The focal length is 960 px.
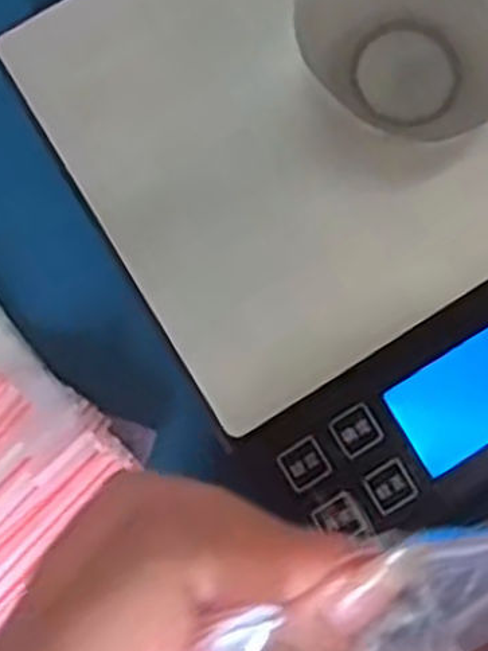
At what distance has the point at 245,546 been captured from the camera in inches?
6.71

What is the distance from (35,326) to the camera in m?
0.339

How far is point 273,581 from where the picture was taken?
17.2cm

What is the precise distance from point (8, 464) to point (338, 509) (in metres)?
0.107

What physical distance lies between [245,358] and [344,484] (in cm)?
5.4

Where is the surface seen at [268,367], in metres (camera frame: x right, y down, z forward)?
(0.008, 0.013, 0.309)

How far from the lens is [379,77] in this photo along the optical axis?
1.024ft

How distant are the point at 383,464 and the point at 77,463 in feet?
0.325

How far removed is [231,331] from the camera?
309mm

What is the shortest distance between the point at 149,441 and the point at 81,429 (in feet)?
0.082

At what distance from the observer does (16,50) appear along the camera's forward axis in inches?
12.62

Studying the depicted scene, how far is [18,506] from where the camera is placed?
0.312 metres

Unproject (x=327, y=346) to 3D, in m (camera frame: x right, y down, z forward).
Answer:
(0.027, 0.006, 0.313)

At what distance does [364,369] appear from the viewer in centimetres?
31.8

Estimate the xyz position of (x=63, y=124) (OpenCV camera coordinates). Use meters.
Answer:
(-0.060, -0.067, 0.318)

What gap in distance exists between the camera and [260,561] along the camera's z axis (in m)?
0.171

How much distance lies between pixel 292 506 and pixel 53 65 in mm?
166
